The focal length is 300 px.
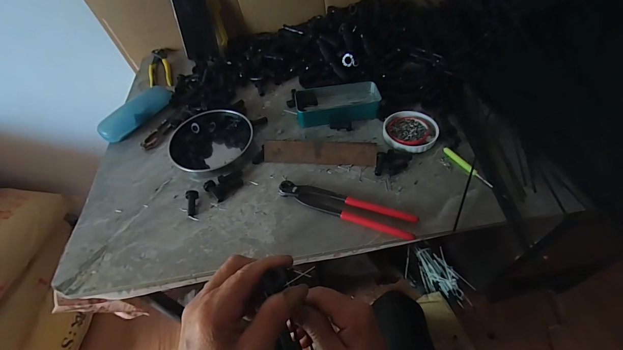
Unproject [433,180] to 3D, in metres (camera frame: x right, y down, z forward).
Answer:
(0.187, 0.008, 0.458)

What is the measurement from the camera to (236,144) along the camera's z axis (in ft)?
1.731

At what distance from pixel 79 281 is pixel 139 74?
52.0 cm

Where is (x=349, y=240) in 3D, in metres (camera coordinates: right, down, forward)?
(0.051, 0.088, 0.400)

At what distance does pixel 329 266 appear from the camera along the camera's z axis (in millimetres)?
1125

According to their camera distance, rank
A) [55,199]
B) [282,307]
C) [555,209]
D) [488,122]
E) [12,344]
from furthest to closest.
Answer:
[55,199] > [12,344] > [488,122] > [555,209] > [282,307]

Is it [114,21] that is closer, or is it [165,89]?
[165,89]

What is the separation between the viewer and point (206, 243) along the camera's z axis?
41.3 cm

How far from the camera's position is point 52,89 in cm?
127.1

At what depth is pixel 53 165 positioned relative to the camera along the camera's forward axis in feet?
3.823

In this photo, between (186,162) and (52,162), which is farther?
(52,162)

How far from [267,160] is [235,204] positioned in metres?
0.094

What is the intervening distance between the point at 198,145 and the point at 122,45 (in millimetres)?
451

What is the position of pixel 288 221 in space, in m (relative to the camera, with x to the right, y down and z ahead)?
(-0.032, 0.065, 0.424)

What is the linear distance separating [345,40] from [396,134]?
278mm

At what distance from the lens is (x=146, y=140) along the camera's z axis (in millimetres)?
548

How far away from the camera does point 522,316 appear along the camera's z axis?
1.022m

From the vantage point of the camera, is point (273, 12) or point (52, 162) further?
point (52, 162)

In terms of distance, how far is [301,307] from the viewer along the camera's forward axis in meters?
0.277

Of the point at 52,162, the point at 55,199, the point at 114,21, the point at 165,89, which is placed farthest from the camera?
the point at 52,162

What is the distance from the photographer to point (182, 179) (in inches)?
19.29

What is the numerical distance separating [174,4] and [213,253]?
0.604 metres

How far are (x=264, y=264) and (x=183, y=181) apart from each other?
30.7cm
